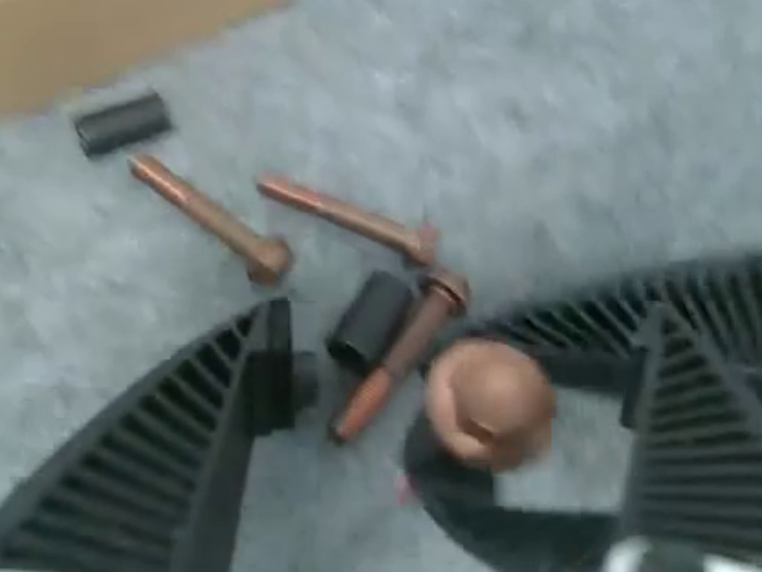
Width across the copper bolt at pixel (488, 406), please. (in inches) Somewhere near 0.8 in.
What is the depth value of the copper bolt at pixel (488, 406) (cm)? Approximately 12.5 cm.
